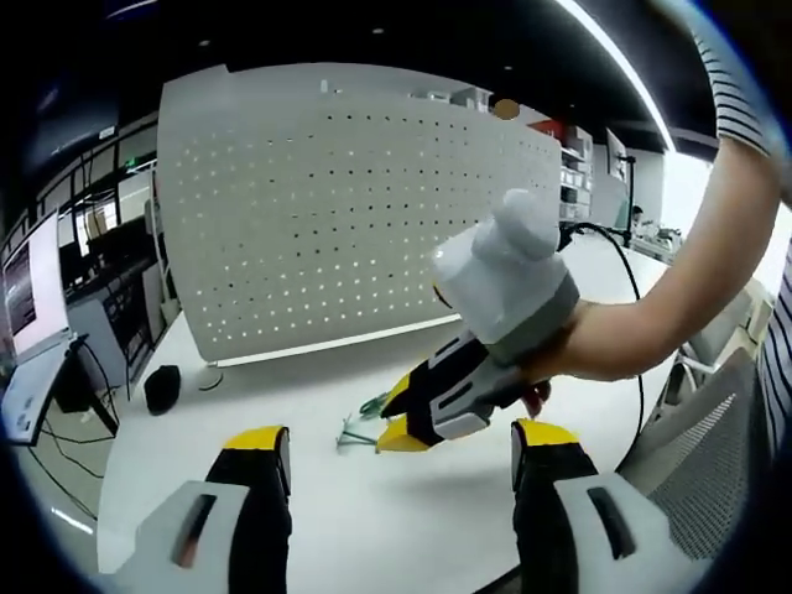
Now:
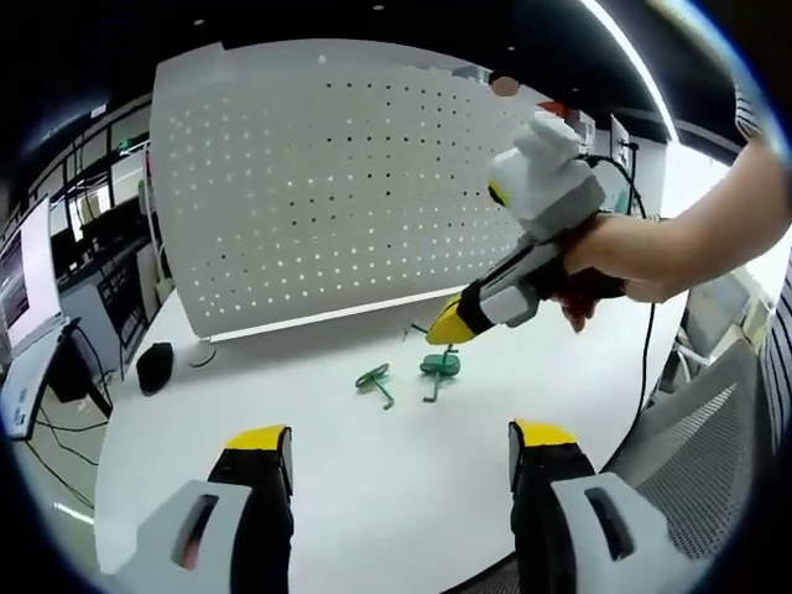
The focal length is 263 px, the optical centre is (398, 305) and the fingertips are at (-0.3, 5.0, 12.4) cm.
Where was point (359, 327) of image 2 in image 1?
[362, 355]
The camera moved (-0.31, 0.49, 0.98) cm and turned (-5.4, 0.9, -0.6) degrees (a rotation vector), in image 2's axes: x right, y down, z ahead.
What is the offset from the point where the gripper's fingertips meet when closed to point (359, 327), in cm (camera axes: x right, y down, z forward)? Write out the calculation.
Same point in image 1: (362, 355)
Lens distortion: small
Corrected for the turn = (362, 355) rotated by (5.4, -0.9, 0.6) degrees = (358, 329)
Parallax in y = 329 − 327 = 2 px, too small to triangulate
Estimated depth ≈ 37.8 cm
Right of the camera = (x − centre x) × depth / focal length = (359 − 398) × 37.8 / 263 = -5.6 cm
Down from the camera = (y − centre y) × depth / focal length = (327 − 305) × 37.8 / 263 = 3.2 cm
From the fingertips = (right, down, depth) − fingertips = (-5.6, 3.2, 37.8) − (-0.3, 5.0, 12.4) = (-5.3, -1.8, 25.4) cm
If I closed now, would that point be between the fingertips? no
